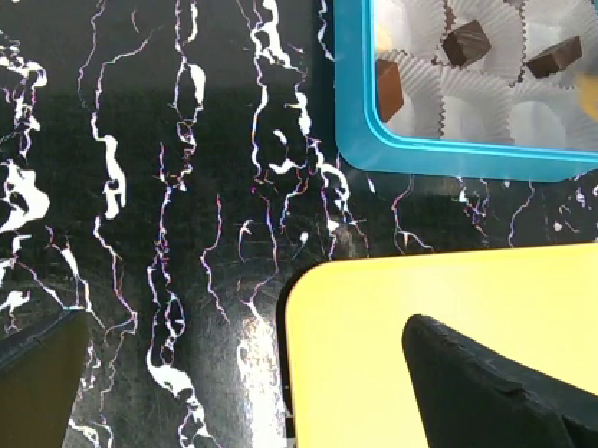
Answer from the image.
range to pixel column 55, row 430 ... 0.121 m
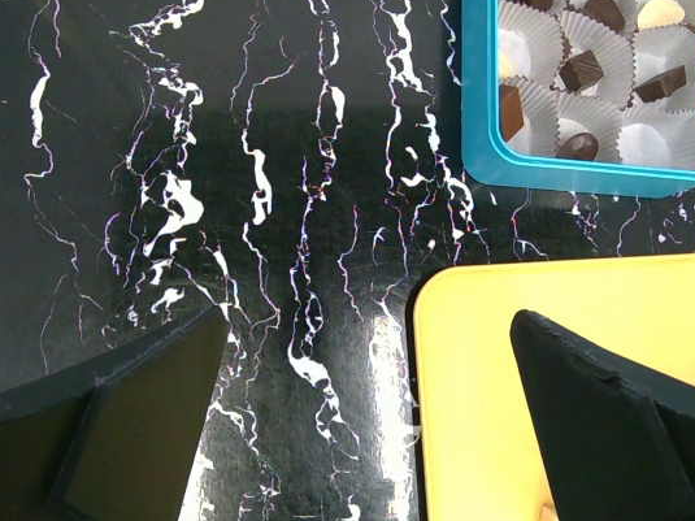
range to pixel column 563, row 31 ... 0.359 m
